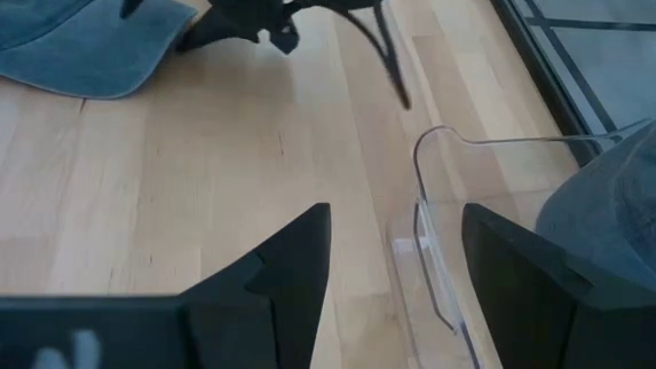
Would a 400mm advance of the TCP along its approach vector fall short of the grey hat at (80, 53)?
no
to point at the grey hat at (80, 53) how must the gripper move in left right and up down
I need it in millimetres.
left: 251mm / up: 33mm
